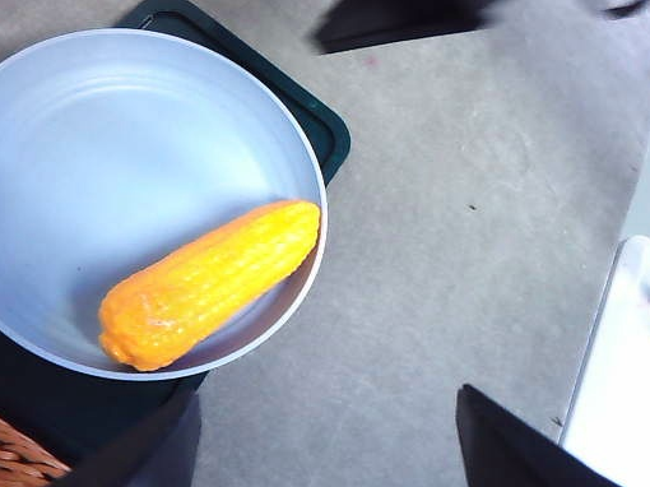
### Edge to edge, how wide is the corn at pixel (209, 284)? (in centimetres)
4.3 cm

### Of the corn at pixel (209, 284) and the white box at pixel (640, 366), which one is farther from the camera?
the white box

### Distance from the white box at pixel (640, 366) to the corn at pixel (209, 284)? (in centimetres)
34.6 cm

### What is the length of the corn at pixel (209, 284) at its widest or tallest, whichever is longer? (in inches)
5.2 in

